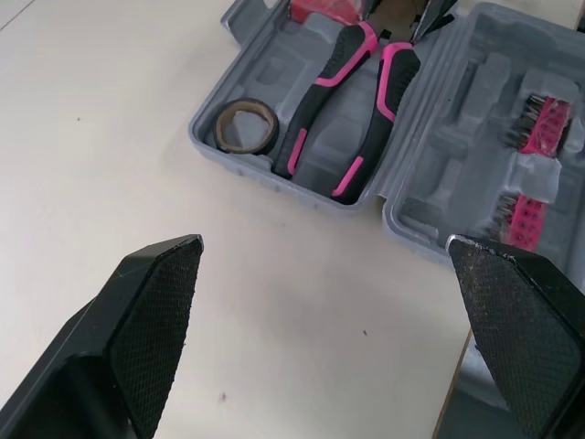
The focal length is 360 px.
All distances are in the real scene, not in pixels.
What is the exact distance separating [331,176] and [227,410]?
0.458 ft

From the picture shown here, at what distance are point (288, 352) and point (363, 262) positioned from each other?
2.55 inches

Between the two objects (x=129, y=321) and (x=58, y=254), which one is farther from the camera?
(x=58, y=254)

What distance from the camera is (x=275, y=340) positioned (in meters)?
0.192

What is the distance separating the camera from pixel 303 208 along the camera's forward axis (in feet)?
0.709

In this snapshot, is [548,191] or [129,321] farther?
[548,191]

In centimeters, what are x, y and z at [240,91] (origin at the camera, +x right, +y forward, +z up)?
(-3.5, 24.0, 8.4)

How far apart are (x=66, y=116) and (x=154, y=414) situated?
0.785 ft

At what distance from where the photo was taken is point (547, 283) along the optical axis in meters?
0.067

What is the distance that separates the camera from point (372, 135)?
0.207m

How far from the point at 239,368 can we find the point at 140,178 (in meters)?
0.128

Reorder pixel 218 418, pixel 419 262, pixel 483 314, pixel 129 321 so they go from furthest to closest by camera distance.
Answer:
pixel 419 262 > pixel 218 418 > pixel 483 314 > pixel 129 321

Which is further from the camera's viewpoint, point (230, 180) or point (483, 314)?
point (230, 180)

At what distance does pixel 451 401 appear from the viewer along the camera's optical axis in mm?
183

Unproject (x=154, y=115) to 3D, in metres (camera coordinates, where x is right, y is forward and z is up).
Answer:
(-0.093, 0.241, 0.069)

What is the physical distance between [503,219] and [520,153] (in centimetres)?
4.7

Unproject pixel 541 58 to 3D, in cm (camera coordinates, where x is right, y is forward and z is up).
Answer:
(18.0, 25.6, 11.5)

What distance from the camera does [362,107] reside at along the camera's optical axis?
9.41 inches

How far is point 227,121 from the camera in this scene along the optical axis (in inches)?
9.07

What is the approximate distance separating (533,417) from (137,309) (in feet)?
0.245

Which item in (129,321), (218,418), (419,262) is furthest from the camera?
(419,262)

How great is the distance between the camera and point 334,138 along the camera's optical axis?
9.00 inches

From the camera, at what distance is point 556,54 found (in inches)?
9.93
